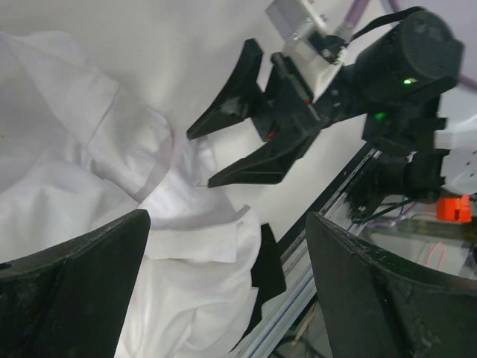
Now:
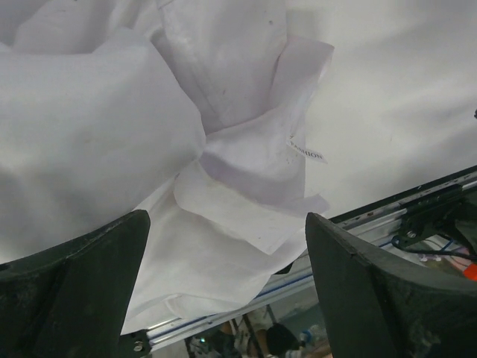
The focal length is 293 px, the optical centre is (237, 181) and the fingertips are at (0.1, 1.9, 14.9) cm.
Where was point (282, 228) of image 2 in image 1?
[225, 238]
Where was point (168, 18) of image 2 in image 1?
[91, 151]
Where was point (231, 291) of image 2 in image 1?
[216, 293]
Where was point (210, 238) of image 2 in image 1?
[185, 267]
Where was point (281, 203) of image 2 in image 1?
[215, 222]
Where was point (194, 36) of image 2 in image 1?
[108, 152]
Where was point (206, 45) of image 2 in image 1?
[117, 155]
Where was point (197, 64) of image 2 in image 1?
[117, 166]
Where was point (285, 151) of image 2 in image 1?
[196, 191]
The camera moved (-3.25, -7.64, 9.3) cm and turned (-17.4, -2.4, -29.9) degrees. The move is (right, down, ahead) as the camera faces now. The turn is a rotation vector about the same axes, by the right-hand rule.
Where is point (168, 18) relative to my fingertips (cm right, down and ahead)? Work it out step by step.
Match in image 1: (91, 151)
Lens distortion: too large to triangulate
Depth by eye ≈ 14.6 cm
Right of the camera = (x − centre x) × depth ÷ focal length = (168 − 237) × 14.6 ÷ 293 = -3.4 cm
Down from the camera = (y − centre y) × depth ÷ focal length = (18 − 181) × 14.6 ÷ 293 = -8.1 cm
From the fingertips = (right, down, depth) − fingertips = (-3.4, -8.1, 14.6) − (0.1, 1.9, 14.9) = (-3.5, -10.0, -0.3) cm
Between the fingers? no
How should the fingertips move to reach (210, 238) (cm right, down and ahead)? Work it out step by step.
Match in image 1: (185, 267)
Lens distortion: small
Corrected for the turn = (185, 267) rotated by (17.4, 2.4, 29.9) degrees = (186, 147)
Parallax in y = 147 − 238 = -91 px
Pixels from centre = 147 − 181 = -34 px
Depth = (focal length × move down − pixels from centre × move ahead) ÷ parallax = (293 × (-7.64) − (-34) × 9.3) ÷ (-91) = (-2238.52 − (-316.2)) ÷ (-91) = -1922.32 ÷ (-91) = 21.1 cm
Right of the camera = (x − centre x) × depth ÷ focal length = (210 − 237) × 21.1 ÷ 293 = -1.9 cm
Down from the camera = (y − centre y) × depth ÷ focal length = (238 − 181) × 21.1 ÷ 293 = 4.1 cm
From the fingertips = (right, down, depth) − fingertips = (-1.9, 4.1, 21.1) − (0.1, 1.9, 14.9) = (-2.0, 2.2, 6.2) cm
Between the fingers? no
